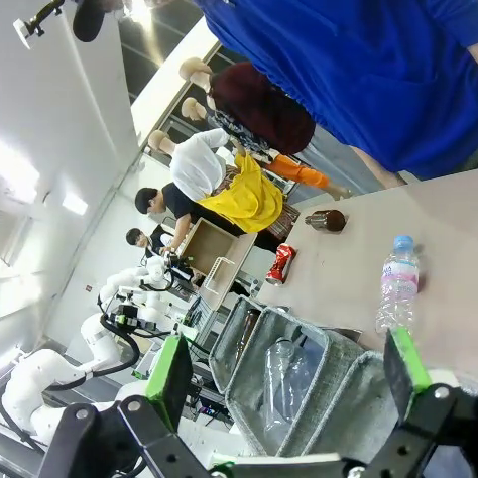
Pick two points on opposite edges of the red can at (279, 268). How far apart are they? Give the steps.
Real span ≈ 12.3 cm
Edge pixels: (273, 283), (289, 245)
Span in the image = √((289 - 273)² + (283 - 245)²) = 41 px
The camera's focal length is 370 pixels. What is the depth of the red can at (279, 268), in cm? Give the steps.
Depth = focal length × real span / span in the image = 370 × 12.3 / 41 = 111.0 cm
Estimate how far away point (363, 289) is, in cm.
65.2
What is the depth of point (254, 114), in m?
2.035
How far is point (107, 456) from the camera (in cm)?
9.5
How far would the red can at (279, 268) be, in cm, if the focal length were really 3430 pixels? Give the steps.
Depth = focal length × real span / span in the image = 3430 × 12.3 / 41 = 1029.0 cm
